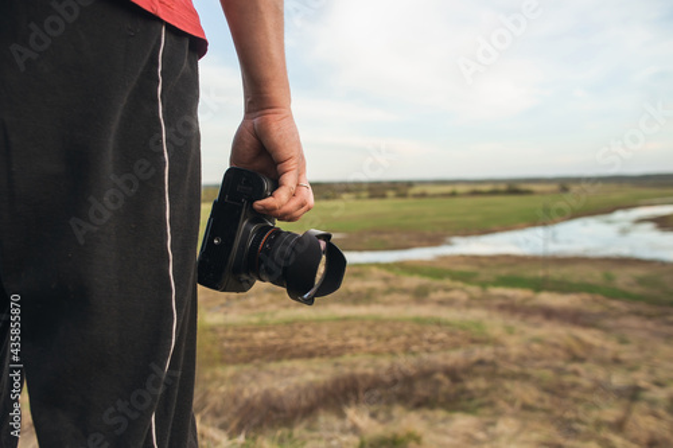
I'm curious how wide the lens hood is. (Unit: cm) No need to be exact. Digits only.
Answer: 8
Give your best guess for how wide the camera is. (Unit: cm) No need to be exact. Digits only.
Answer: 17
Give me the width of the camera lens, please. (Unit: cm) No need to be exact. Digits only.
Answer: 8
